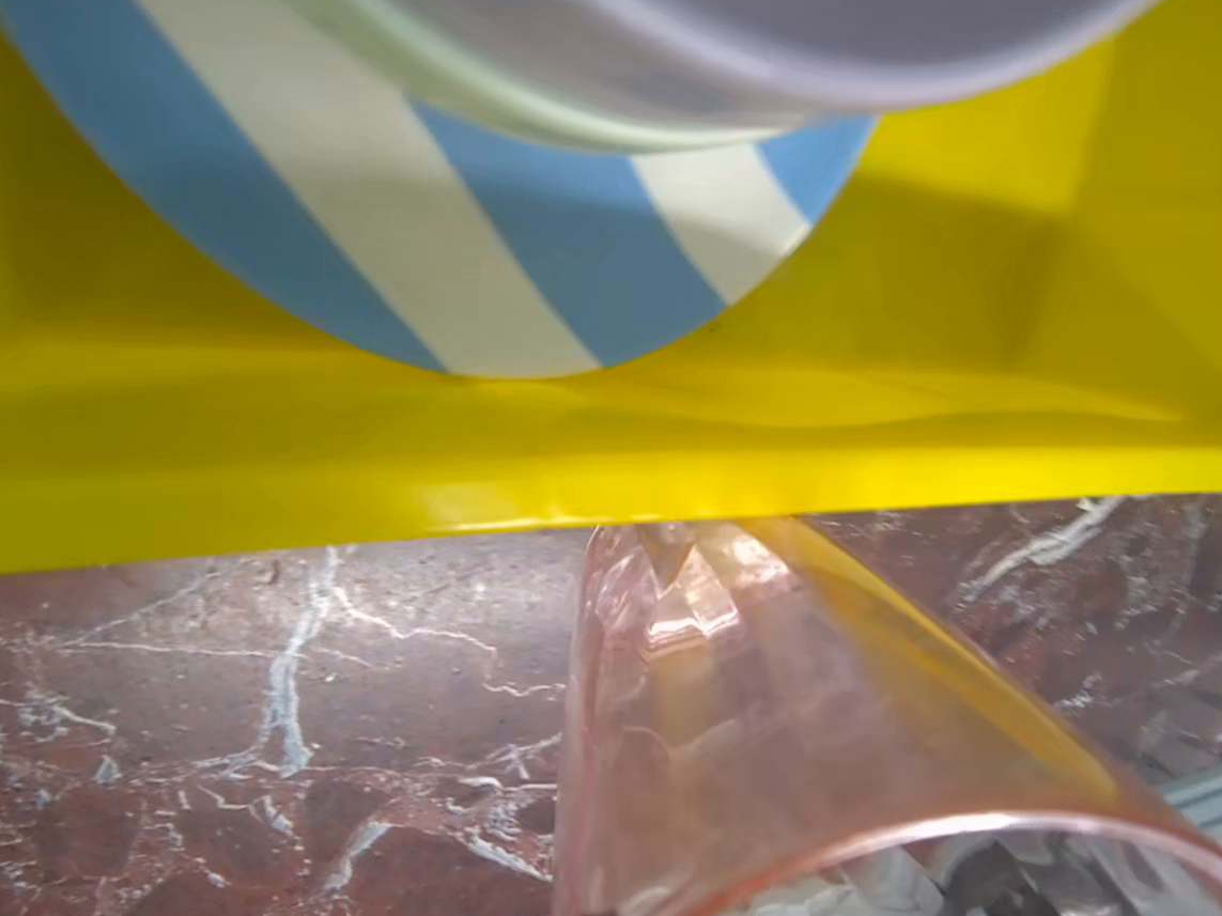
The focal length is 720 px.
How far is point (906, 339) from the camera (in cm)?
26.1
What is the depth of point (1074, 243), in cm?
27.3
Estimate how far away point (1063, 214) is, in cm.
27.0
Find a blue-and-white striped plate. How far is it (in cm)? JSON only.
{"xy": [482, 254], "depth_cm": 16.1}
